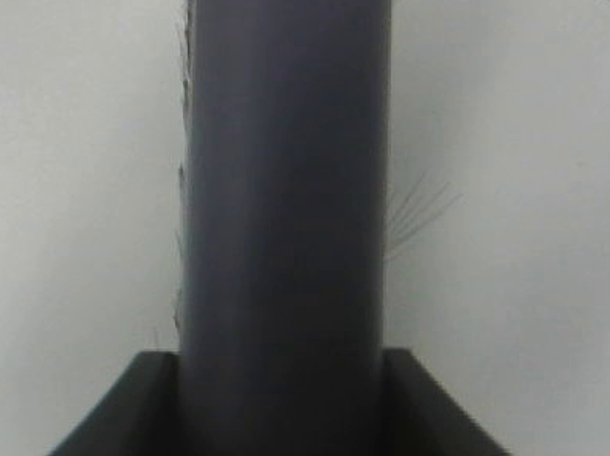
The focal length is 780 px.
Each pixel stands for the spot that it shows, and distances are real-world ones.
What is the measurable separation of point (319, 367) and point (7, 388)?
137 millimetres

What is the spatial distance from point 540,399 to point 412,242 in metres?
0.06

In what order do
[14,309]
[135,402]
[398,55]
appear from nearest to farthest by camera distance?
[135,402] < [14,309] < [398,55]

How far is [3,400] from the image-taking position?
8.19 inches

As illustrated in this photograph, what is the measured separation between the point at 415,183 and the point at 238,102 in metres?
0.14

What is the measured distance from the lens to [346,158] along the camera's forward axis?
0.10m

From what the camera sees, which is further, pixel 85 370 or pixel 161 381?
pixel 85 370

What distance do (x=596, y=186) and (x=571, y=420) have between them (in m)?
0.07

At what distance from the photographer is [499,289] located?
24.3 centimetres

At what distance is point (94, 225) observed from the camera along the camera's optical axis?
21.1cm

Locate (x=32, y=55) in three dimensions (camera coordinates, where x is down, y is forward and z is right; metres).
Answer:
(-0.046, 0.204, -0.072)

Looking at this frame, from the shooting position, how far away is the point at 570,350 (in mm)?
250

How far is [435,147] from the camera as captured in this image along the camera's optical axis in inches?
9.23

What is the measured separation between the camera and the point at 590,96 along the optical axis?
0.25 meters

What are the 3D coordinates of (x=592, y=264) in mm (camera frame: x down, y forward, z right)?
(11, 250, 89)

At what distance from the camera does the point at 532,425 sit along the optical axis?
0.813 ft

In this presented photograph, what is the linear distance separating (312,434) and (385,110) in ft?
0.15

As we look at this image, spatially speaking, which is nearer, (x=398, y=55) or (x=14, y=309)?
(x=14, y=309)

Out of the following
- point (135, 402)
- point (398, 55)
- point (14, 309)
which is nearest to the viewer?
point (135, 402)

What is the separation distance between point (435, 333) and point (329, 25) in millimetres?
152

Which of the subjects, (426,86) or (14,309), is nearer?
(14,309)

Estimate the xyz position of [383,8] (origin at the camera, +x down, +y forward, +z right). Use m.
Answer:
(-0.030, 0.108, 0.011)

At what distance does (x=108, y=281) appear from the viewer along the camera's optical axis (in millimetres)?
213
